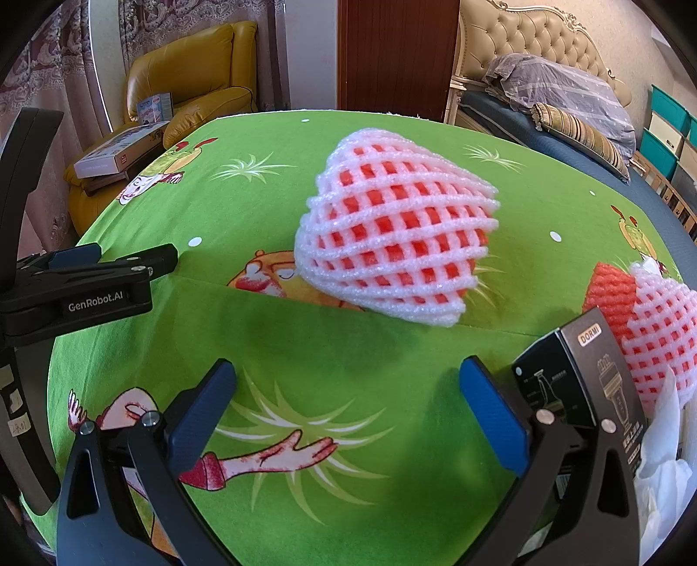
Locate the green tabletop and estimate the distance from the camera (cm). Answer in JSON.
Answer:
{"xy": [392, 357], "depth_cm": 11.6}

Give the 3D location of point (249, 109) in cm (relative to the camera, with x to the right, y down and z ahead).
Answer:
(-46.3, -84.5, 101.9)

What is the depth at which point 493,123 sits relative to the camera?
1095mm

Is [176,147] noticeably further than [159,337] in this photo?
Yes

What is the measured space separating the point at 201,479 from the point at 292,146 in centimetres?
27.8

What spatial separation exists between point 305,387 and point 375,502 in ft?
0.19

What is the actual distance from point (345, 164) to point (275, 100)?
5.394 feet

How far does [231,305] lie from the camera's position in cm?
13.2

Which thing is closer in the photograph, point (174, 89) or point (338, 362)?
point (338, 362)

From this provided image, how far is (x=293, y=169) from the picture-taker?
8.42 inches

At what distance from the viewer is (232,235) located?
0.539 ft

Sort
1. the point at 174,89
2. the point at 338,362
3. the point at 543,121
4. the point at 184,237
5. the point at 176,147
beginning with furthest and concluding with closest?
the point at 174,89
the point at 543,121
the point at 176,147
the point at 184,237
the point at 338,362

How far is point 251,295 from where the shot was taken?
0.446ft

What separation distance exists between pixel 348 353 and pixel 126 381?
0.12 metres

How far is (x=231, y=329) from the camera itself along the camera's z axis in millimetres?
124

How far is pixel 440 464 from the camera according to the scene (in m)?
0.09

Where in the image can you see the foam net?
(392, 235)

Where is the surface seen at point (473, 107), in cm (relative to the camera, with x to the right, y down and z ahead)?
(77.0, -108.7, 123.4)

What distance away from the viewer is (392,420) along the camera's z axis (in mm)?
99
